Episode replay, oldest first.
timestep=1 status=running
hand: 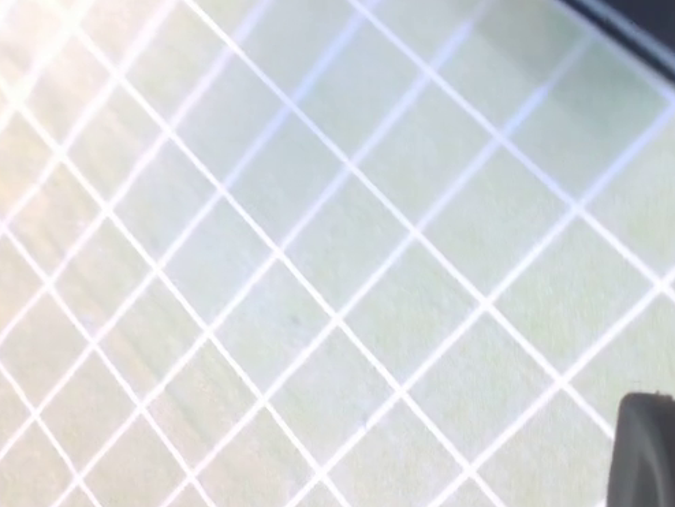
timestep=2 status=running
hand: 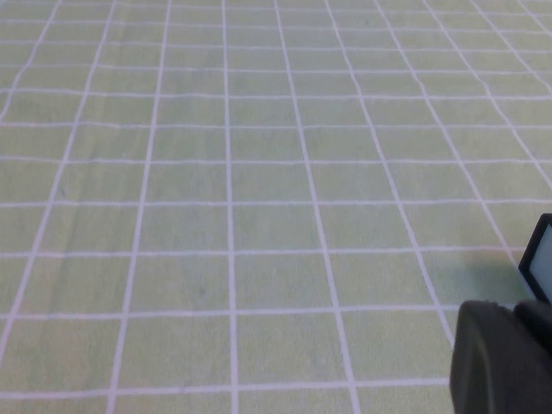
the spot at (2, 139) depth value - 37.4 centimetres.
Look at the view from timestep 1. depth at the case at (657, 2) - 25.0 centimetres.
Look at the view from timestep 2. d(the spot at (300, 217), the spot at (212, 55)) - 20.0 centimetres.
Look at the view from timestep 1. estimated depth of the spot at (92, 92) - 39.8 centimetres.
